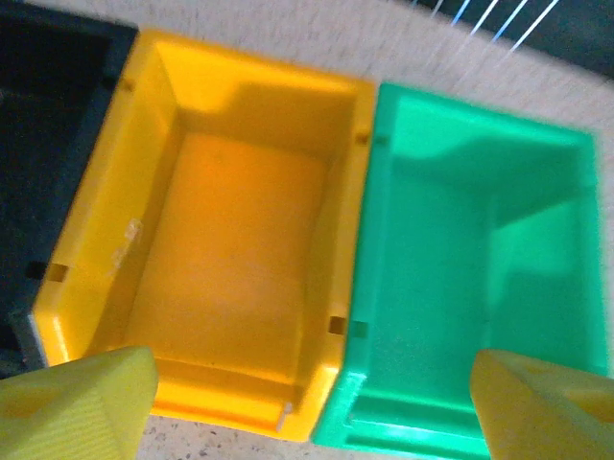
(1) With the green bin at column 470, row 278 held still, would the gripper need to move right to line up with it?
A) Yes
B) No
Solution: A
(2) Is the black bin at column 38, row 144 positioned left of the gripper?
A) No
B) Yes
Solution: B
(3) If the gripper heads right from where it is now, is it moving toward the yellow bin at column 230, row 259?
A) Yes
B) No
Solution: B
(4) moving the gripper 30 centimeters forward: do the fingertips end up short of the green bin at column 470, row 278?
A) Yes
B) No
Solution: B
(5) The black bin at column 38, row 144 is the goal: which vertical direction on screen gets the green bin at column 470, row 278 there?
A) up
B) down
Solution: A
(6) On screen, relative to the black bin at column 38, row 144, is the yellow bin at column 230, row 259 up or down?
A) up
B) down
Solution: B
